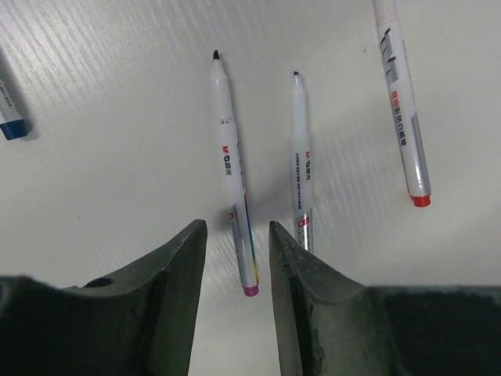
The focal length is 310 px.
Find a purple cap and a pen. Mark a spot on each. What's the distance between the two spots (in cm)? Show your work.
Purple cap: pixel (251, 291), depth ≈ 18.1 cm
Pen: pixel (223, 110), depth ≈ 15.2 cm
Offset across the image ≈ 10.1 cm
Depth offset = 18.1 - 15.2 = 2.9 cm
Total distance = √(offset across the image² + depth offset²) = √(10.1² + 2.9²) = 10.5 cm
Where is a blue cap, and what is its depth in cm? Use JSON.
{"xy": [14, 129], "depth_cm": 14.0}
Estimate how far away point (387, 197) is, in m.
0.178
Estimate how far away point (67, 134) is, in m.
0.149
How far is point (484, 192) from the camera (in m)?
0.184
